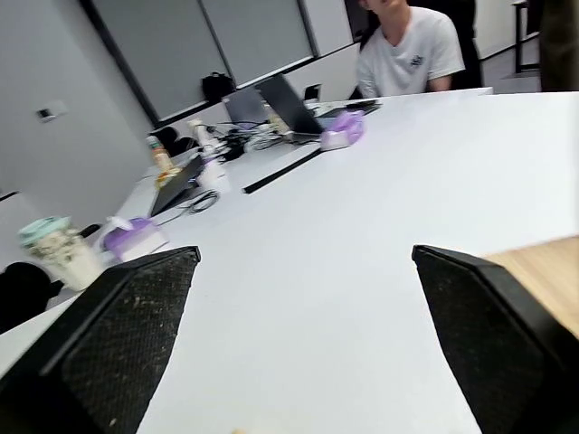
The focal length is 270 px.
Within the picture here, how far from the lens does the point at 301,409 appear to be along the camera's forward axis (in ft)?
0.69

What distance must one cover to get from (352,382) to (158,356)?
0.18m

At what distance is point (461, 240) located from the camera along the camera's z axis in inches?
12.03

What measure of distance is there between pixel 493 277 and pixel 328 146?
0.70 meters

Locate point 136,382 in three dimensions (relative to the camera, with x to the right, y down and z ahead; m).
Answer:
(-0.037, 0.034, 0.063)

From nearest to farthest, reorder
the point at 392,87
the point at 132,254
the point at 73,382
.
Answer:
the point at 73,382
the point at 132,254
the point at 392,87

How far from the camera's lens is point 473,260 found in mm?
72

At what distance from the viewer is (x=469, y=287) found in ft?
0.22

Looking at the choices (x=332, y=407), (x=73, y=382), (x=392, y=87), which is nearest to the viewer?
(x=73, y=382)

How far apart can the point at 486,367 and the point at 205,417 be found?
24.3 cm

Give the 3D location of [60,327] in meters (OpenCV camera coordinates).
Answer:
(-0.046, 0.018, 0.053)

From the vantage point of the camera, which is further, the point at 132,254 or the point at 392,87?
the point at 392,87

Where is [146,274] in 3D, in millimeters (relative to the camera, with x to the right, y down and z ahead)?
(-38, 10, 69)

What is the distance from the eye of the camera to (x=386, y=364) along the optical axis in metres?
0.21

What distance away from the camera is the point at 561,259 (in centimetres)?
22.6

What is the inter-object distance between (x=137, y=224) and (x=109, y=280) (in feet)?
1.91

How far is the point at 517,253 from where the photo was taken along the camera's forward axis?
0.25 metres

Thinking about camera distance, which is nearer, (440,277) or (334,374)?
(440,277)

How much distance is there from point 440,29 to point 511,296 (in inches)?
46.24

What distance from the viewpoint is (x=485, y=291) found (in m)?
0.06

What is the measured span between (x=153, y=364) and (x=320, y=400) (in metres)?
0.18

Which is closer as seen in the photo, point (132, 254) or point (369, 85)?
point (132, 254)

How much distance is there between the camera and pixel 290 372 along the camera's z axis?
9.45 inches
